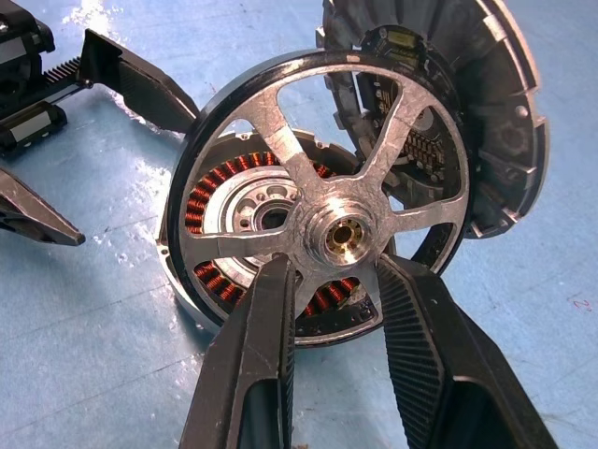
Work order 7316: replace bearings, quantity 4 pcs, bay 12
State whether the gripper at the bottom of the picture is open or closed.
The gripper is partly open, with a gap between its two fingers.
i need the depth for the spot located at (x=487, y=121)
roughly 0.092 m
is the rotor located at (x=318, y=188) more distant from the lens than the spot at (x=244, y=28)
no
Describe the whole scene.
Parts of what looks like a disassembled electric motor sit on a scuffed, pale blue surface, including a spoked metal rotor, a ring of copper windings and a dark round cover with a circuit board. Two dark ribbed gripper fingers reach in from the bottom edge toward the rotor. Another dark gripper-like tool is partly visible at the left.
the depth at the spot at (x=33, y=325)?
roughly 0.140 m
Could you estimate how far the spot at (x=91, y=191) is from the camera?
roughly 0.172 m
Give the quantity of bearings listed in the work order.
4 pcs
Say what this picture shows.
A dark two-fingered gripper is at a silver spoked wheel-like part, with a ring of copper coils and a dark round cover behind it on a blue surface.
